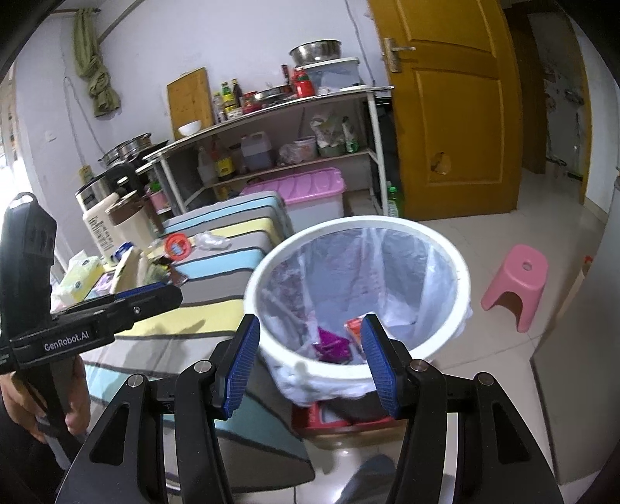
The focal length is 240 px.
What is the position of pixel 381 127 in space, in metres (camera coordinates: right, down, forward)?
(0.379, -0.689, 1.058)

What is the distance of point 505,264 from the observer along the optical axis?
23.49 inches

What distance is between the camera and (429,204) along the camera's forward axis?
3.734ft

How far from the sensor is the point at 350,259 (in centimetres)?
35.6

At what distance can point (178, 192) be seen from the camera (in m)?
1.06

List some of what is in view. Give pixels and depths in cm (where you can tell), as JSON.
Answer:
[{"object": "pink-lidded box", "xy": [306, 189], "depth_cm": 102.3}, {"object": "purple wrapper", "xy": [332, 345], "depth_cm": 31.6}, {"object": "kitchen shelf", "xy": [271, 127], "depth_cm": 123.3}, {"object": "pink stool", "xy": [517, 280]}, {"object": "yellow door", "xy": [453, 108], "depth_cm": 81.4}]

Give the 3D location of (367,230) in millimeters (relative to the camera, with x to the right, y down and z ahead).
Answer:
(86, -43, 337)

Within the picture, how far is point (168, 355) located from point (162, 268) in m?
0.16

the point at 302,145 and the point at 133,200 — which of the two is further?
the point at 302,145

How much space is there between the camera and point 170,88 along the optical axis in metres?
1.04

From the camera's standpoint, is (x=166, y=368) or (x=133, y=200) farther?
(x=133, y=200)

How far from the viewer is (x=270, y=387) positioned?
239mm

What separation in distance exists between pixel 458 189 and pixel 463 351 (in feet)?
2.90

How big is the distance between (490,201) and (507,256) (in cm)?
67.4

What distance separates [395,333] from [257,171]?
1.17m

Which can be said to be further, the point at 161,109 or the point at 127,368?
the point at 161,109

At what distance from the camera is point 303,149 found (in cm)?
116.0

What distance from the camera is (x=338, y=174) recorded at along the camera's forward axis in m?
1.11
